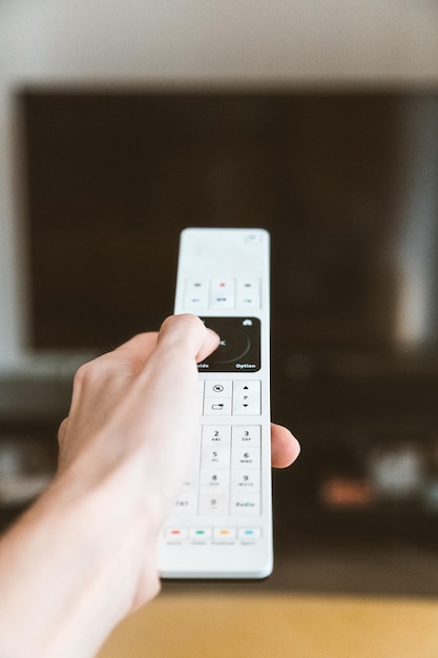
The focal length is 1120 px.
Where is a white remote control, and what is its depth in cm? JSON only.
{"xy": [228, 411], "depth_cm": 52.6}
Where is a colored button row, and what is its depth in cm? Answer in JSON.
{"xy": [211, 534], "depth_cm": 48.7}
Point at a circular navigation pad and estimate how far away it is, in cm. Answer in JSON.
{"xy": [229, 343], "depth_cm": 55.4}
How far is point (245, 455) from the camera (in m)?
0.51
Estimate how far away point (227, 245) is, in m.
0.61
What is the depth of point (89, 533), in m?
0.42
